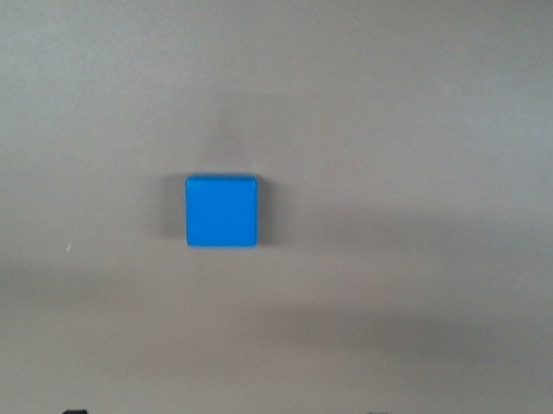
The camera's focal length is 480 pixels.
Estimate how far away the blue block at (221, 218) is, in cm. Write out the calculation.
True size ~ 5.1 cm
Edge pixels: (221, 175), (221, 246)
Apparent size = 246 - 175 = 71 px
Depth = focal length * true size / apparent size = 480 * 5.1 / 71 = 34.5 cm
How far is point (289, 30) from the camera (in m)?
0.350
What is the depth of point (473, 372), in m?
0.425
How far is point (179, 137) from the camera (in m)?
0.368
